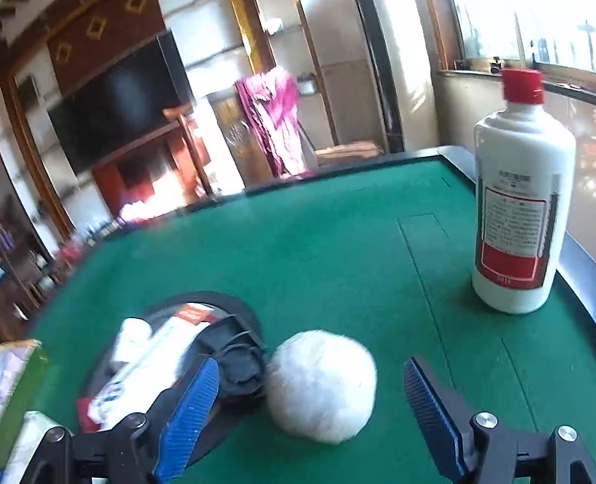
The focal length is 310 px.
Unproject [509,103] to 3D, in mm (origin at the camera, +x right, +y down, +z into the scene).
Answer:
(139, -99, 155)

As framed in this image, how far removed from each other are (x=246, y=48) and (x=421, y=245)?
1982 mm

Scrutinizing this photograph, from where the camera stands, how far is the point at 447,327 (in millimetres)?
216

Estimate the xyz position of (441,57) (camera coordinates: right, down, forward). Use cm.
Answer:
(82.7, -113.3, 144.0)

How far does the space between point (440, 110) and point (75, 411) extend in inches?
80.30

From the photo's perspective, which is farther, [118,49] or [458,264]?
[118,49]

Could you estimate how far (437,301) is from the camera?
9.55 inches

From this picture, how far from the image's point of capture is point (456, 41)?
4.412 feet

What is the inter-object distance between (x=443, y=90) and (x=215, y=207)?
63.48 inches

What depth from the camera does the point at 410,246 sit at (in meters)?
0.320

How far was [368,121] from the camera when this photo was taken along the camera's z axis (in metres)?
1.906

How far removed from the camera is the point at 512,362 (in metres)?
0.168

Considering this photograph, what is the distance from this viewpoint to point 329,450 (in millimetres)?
161

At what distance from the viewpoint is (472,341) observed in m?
0.196

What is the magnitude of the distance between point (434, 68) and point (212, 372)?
1994 millimetres

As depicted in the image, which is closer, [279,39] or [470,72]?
[470,72]

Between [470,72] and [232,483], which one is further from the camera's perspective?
[470,72]

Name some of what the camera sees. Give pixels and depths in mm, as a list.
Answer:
- white bottle (521, 219): 165 mm
- white fluffy ball (322, 385): 144 mm
